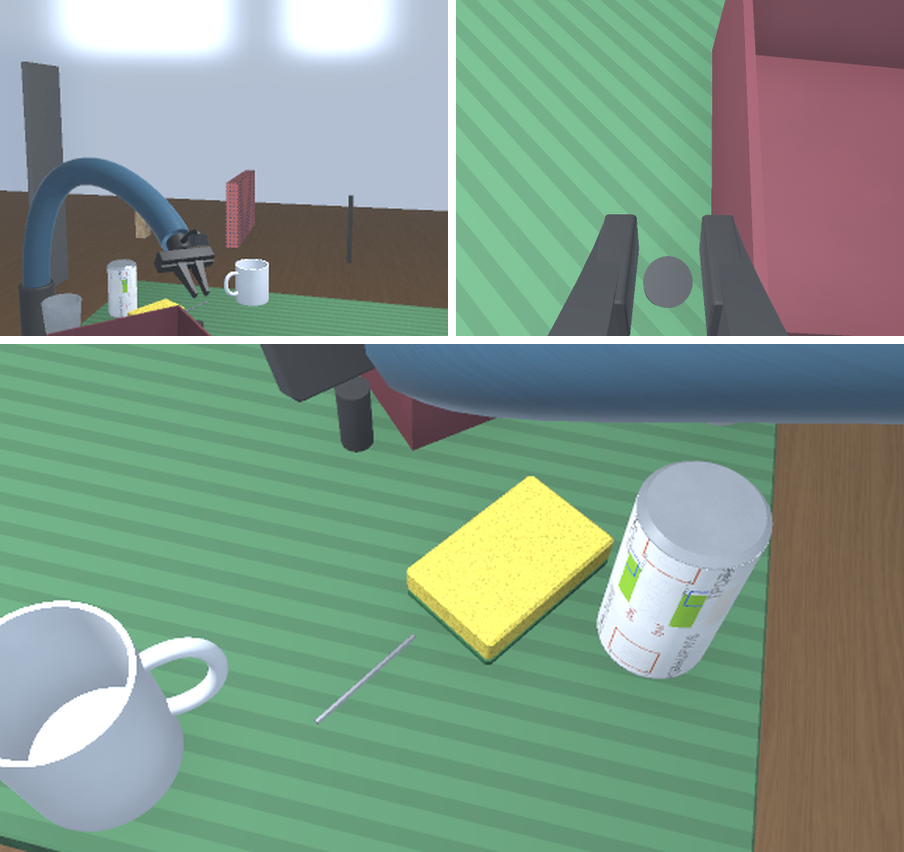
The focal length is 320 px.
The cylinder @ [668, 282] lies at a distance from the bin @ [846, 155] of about 165 mm.
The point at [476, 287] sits 178 mm from the camera.
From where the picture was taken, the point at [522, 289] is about 180 mm away.
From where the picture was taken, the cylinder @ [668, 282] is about 144 mm away.
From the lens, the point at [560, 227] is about 196 mm away.
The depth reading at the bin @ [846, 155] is 234 mm.
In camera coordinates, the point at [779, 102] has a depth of 246 mm.
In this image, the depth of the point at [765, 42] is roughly 250 mm.
